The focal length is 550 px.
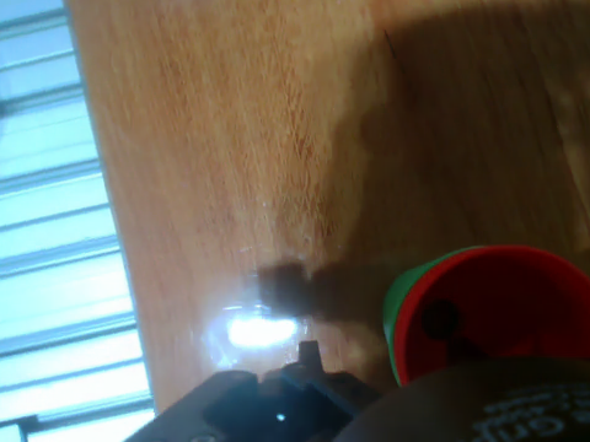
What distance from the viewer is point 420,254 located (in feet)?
1.02

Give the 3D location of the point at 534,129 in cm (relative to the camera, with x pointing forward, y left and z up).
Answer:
(31.4, -13.4, 5.1)

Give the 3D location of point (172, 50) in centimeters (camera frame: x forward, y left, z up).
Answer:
(31.7, 7.0, 9.7)

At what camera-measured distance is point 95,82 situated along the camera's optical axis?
31.7 cm

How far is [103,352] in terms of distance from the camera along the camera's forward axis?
0.31m

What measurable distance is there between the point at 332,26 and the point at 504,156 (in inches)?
4.79

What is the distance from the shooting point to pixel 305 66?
12.45 inches

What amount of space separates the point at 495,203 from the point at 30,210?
0.863ft

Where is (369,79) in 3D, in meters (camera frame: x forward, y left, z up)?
(0.316, -0.042, 0.080)

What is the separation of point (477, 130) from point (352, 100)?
0.237 feet

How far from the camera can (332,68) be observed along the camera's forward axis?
0.32 meters

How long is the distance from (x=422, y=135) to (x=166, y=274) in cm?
16.4

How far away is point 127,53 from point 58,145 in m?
0.07

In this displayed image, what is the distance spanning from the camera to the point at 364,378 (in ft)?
1.01

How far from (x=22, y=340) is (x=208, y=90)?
17.6 centimetres

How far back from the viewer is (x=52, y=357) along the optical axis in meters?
0.31

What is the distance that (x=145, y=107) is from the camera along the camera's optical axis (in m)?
0.32

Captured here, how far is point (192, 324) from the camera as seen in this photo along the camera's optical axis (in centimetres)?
31.1
